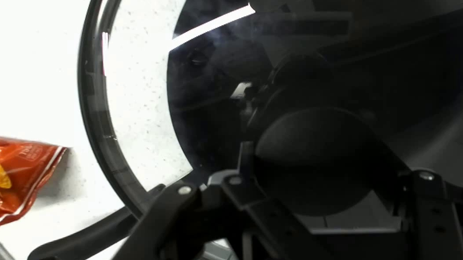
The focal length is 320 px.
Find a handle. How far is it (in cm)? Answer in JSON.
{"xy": [82, 240], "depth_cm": 28.5}
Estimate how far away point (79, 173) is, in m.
0.356
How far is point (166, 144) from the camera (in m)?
0.335
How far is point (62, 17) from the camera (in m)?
0.283
